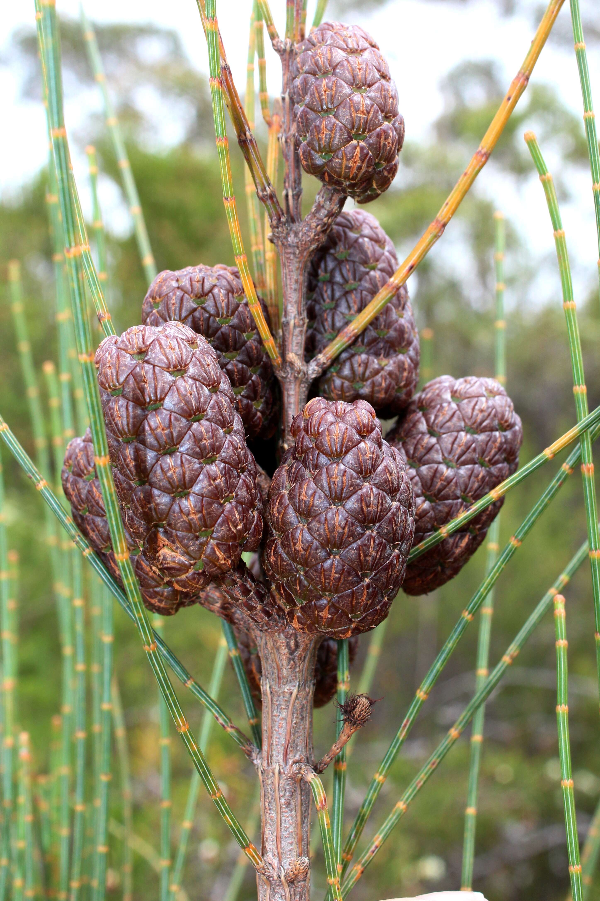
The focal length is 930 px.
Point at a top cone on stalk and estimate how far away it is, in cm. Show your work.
Pixel: (345, 112)
Opposite edges: (329, 22), (363, 202)
Size in the image = sqrt((363 - 329)^2 + (202 - 22)^2) = 183 px
True size ≈ 2.1 cm
Depth = focal length * true size / size in the image = 930 * 2.1 / 183 = 10.7 cm
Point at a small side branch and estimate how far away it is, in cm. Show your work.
Pixel: (350, 726)
Opposite edges: (319, 772), (366, 696)
Size in the image = sqrt((366 - 319)^2 + (772 - 696)^2) = 89 px
True size ≈ 1.1 cm
Depth = focal length * true size / size in the image = 930 * 1.1 / 89 = 11.5 cm
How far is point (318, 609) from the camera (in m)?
0.103
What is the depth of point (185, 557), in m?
0.101
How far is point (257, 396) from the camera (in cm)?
11.6
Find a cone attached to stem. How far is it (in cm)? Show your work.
Pixel: (455, 468)
Opposite edges: (432, 590), (471, 376)
Size in the image = sqrt((471 - 432)^2 + (590 - 376)^2) = 218 px
True size ≈ 2.8 cm
Depth = focal length * true size / size in the image = 930 * 2.8 / 218 = 11.9 cm
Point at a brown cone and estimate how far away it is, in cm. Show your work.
Pixel: (178, 454)
Opposite edges: (144, 326), (212, 580)
Size in the image = sqrt((212 - 144)^2 + (580 - 326)^2) = 263 px
True size ≈ 2.8 cm
Depth = focal length * true size / size in the image = 930 * 2.8 / 263 = 9.9 cm
